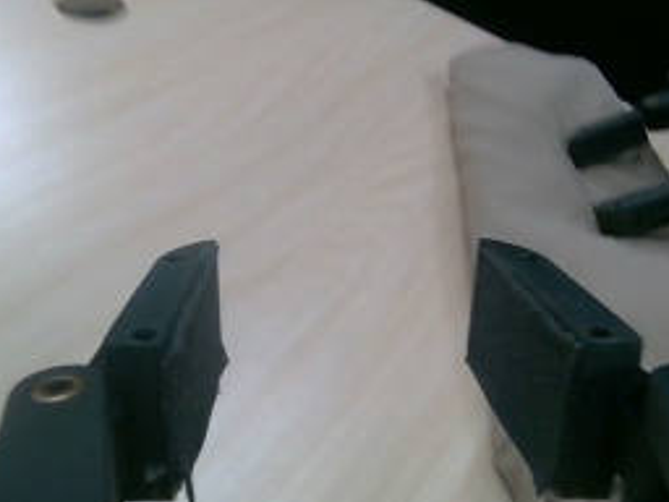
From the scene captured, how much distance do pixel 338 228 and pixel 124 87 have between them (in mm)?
170

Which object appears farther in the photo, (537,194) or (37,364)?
(537,194)

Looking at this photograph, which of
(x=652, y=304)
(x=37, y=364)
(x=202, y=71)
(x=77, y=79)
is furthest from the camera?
(x=202, y=71)

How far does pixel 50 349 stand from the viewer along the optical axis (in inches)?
8.97

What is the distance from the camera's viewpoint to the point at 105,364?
0.225 feet

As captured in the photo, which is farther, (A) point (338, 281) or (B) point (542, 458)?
(A) point (338, 281)

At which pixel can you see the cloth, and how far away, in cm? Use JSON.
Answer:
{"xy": [638, 260], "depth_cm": 27.8}

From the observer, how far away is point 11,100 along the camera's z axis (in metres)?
0.32

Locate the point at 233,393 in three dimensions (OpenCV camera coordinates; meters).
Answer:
(-0.042, 0.059, 0.234)

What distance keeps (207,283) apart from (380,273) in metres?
0.21

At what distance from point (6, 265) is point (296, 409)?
0.15 m

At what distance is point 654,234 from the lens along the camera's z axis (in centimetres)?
29.5

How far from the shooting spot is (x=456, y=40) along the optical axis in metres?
0.49

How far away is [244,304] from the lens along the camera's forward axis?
0.867 ft

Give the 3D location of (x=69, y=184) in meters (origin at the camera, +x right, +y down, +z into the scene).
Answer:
(-0.140, -0.035, 0.289)

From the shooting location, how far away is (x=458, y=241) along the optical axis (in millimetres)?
325

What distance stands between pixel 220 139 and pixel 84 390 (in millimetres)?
289

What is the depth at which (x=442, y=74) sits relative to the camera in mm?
446
